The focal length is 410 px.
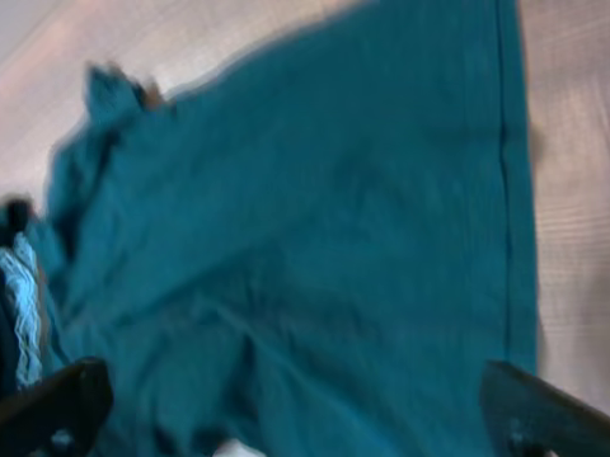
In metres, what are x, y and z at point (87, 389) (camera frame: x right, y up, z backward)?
(-0.046, -0.034, -0.085)

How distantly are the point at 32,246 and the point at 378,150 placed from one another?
45.5 cm

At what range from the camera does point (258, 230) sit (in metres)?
0.331

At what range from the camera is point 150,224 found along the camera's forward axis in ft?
1.300

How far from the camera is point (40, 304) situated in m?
0.505

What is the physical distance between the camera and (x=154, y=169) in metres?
0.391

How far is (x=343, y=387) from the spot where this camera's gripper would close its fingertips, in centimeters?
22.1

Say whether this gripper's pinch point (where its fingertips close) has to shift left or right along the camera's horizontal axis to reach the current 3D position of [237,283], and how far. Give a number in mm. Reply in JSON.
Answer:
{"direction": "left", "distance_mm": 55}

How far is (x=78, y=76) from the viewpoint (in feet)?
1.472

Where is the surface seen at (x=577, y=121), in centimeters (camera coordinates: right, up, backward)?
(14.6, 5.8, -22.3)

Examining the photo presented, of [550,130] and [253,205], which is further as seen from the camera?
[253,205]

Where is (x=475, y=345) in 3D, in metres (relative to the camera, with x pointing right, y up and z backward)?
(0.104, -0.072, -0.253)

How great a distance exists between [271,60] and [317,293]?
183mm

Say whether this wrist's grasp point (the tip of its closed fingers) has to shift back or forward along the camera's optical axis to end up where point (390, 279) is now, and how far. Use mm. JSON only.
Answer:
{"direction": "forward", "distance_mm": 183}

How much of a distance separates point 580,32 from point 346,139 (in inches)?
5.63

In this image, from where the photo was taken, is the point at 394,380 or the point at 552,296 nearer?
the point at 552,296

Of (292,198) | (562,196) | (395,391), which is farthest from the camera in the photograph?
(292,198)

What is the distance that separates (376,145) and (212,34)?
0.181m

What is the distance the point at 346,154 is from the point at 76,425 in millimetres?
241

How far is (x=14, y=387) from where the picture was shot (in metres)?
0.498

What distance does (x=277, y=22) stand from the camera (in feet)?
1.033

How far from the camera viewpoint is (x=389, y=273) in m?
0.278

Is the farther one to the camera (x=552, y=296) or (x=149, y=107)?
(x=149, y=107)

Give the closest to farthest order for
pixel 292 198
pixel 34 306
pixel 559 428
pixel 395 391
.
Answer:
pixel 559 428 → pixel 395 391 → pixel 292 198 → pixel 34 306

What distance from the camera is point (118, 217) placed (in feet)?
1.381

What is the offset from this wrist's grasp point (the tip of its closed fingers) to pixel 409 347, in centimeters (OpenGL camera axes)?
(7.1, -4.4, -17.8)

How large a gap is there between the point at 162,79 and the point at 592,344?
15.22 inches
